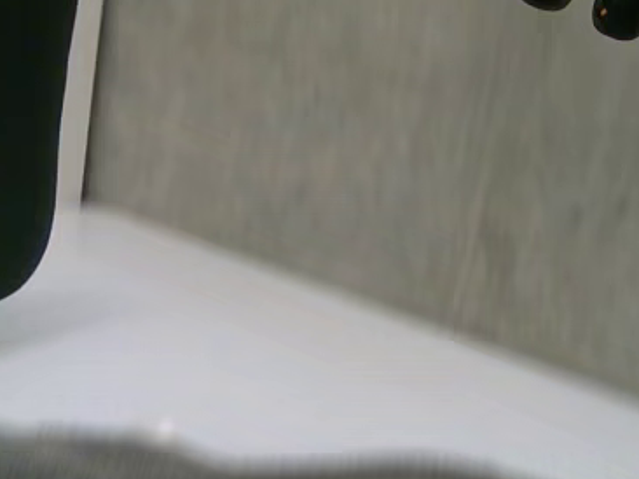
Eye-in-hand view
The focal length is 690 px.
Tell me how far into the scene the spot at (236,429) sits, measured from the camera.
A. 50.3 centimeters
B. 24.1 centimeters
-> A. 50.3 centimeters
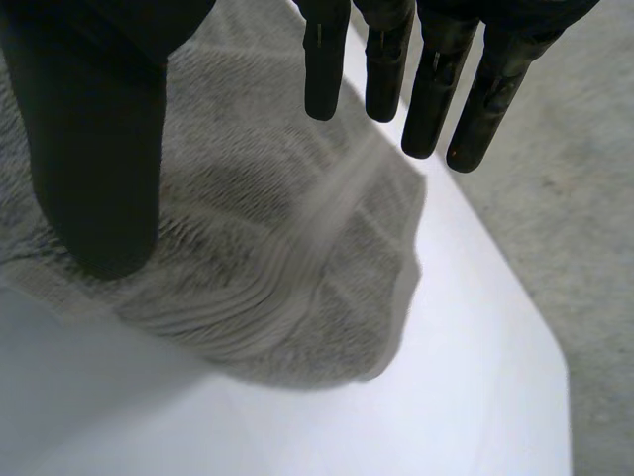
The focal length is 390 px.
Tell me how far into the scene the spot at (580,167) sits, measured from the camera.
A. 52.9 centimeters
B. 24.5 centimeters
C. 16.7 centimeters
D. 36.0 centimeters
-> A. 52.9 centimeters
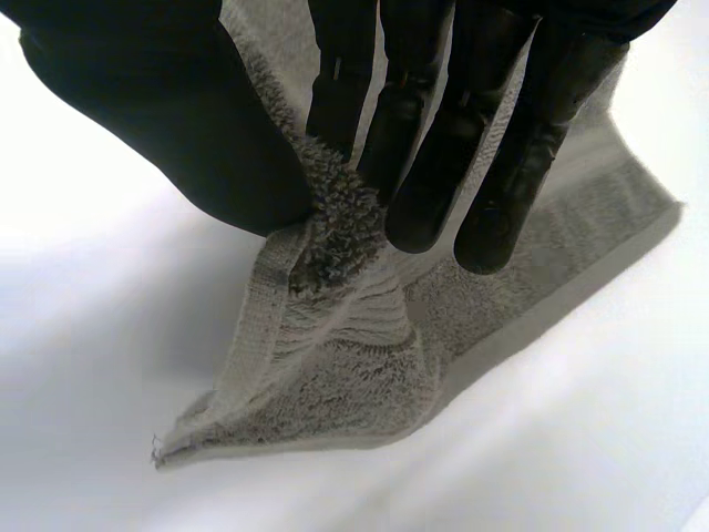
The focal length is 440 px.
Tell me how far into the scene the spot at (633,81) sits, measured from the camera.
A. 83.4 centimeters
B. 43.0 centimeters
-> B. 43.0 centimeters
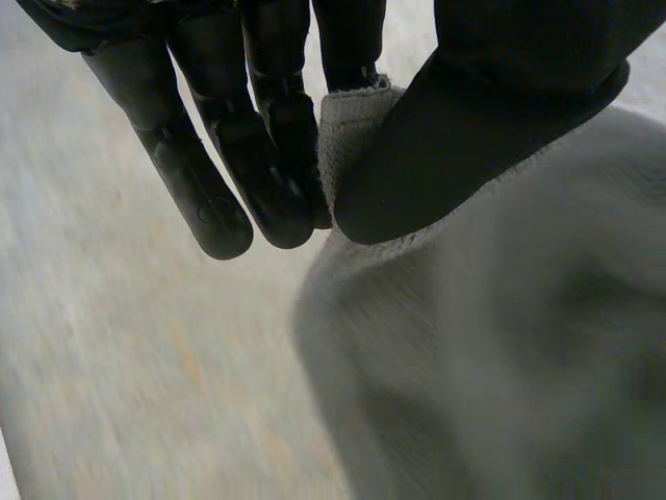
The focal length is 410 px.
Tell me how far into the scene the spot at (35,153) sits, measured from the camera.
A. 43.6 centimeters
B. 61.2 centimeters
C. 85.9 centimeters
D. 120.6 centimeters
-> B. 61.2 centimeters
